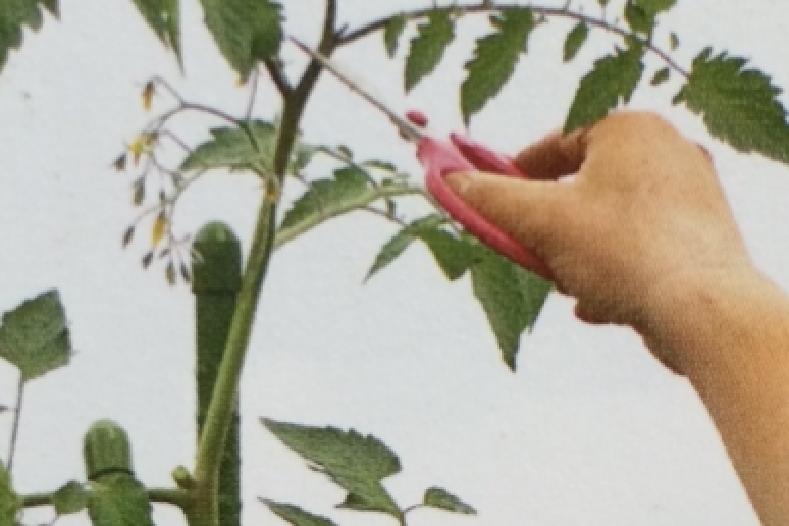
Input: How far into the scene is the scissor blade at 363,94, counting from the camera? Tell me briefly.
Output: 1057 mm or so.
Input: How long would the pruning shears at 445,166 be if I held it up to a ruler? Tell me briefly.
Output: I'd put the pruning shears at 445,166 at 162 mm.
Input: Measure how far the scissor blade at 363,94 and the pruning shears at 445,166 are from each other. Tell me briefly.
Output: About 50 mm, straight-line.
